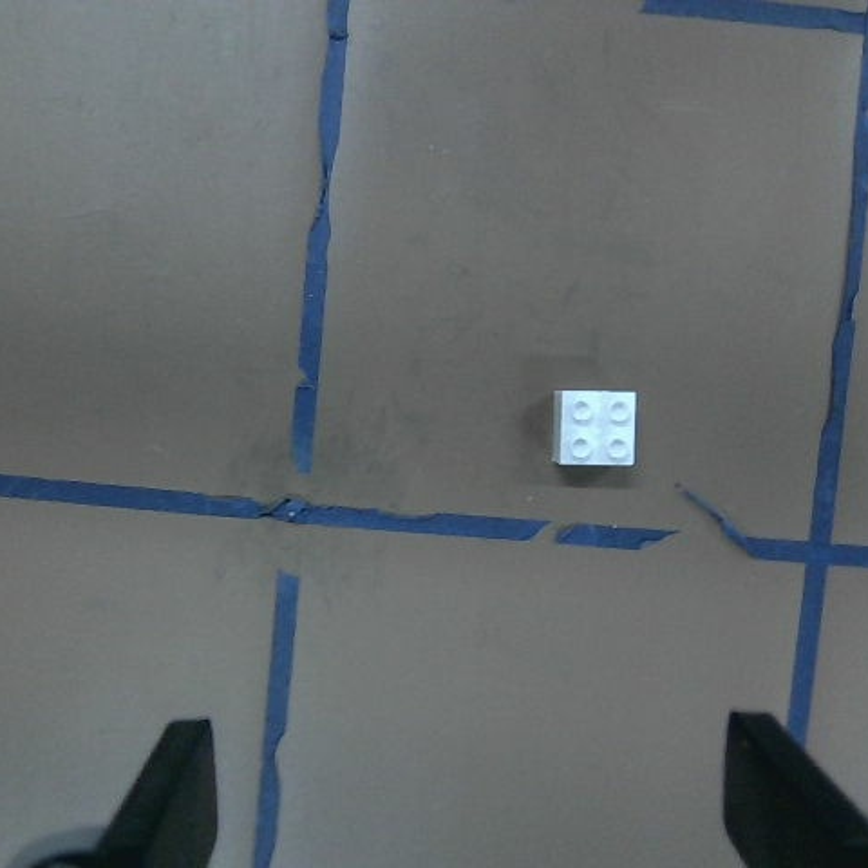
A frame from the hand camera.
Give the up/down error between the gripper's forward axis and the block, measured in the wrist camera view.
Move 44 mm up.
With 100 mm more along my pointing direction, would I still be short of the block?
yes
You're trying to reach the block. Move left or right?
The answer is right.
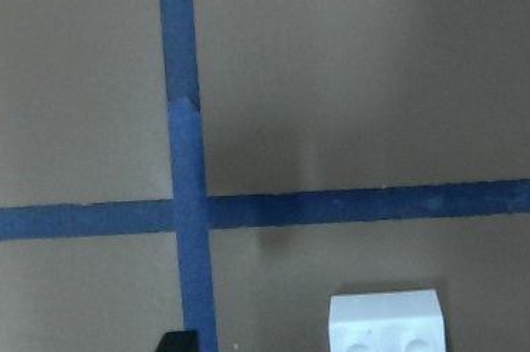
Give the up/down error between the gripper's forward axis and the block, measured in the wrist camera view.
Move 15 mm down.
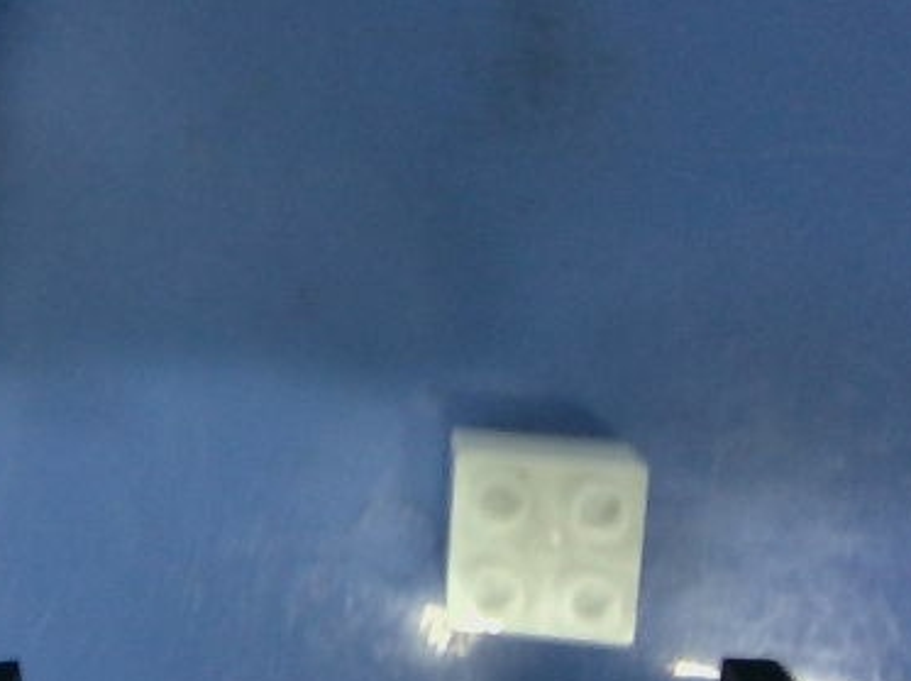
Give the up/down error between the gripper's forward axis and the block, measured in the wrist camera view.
Move 7 mm up.
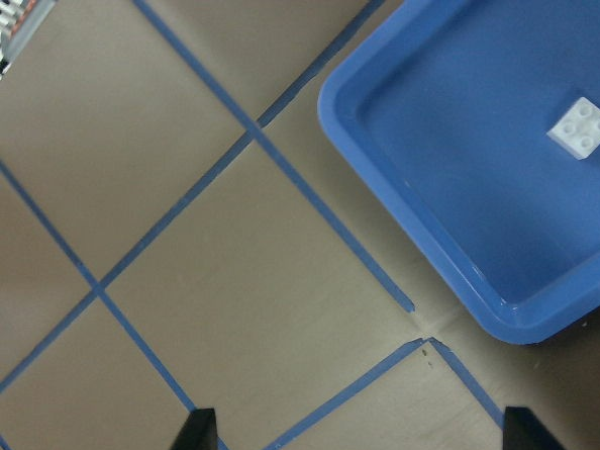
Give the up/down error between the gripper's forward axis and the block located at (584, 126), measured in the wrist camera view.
Move 126 mm up.
